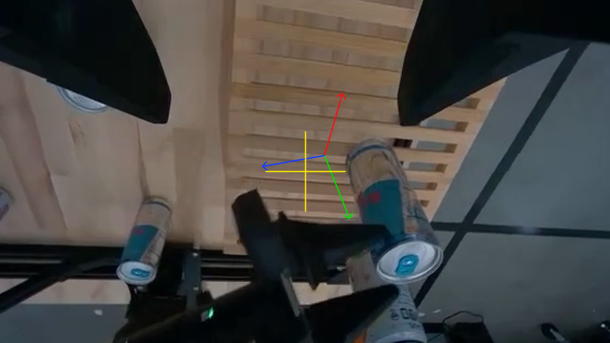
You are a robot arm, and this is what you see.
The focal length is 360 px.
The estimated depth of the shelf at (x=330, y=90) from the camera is 32.6 cm.
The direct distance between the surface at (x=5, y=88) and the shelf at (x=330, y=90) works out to 43.2 cm.
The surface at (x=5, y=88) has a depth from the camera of 46.0 cm.
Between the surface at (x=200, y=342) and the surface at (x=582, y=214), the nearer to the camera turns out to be the surface at (x=200, y=342).
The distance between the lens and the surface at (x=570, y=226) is 222.6 cm.
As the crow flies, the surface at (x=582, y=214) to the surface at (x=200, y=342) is 261.6 cm.
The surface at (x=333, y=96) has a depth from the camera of 32.9 cm.
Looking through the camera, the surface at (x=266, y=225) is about 20.2 cm away.
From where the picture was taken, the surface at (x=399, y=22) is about 29.1 cm away.
